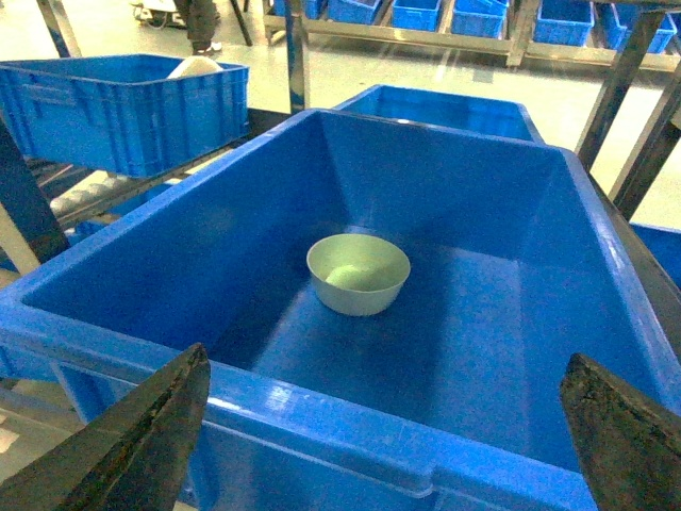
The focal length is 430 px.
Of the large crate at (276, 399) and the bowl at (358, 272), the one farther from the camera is the bowl.
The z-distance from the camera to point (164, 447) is 8 centimeters.
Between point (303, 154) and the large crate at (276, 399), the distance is 44 centimeters.
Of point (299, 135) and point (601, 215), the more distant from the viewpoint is point (299, 135).
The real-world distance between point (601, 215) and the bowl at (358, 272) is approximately 28 centimeters.
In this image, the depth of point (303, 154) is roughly 57 centimeters.
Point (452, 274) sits 58 centimeters from the camera.
